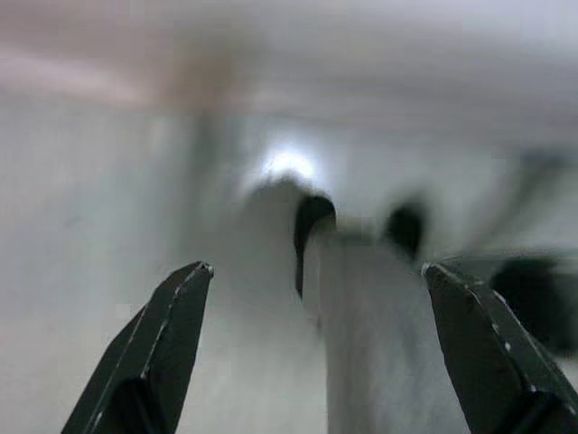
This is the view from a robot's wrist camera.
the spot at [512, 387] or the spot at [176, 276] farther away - The spot at [176, 276]
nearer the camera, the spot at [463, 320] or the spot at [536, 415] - The spot at [536, 415]
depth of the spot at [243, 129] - 57.8 centimetres
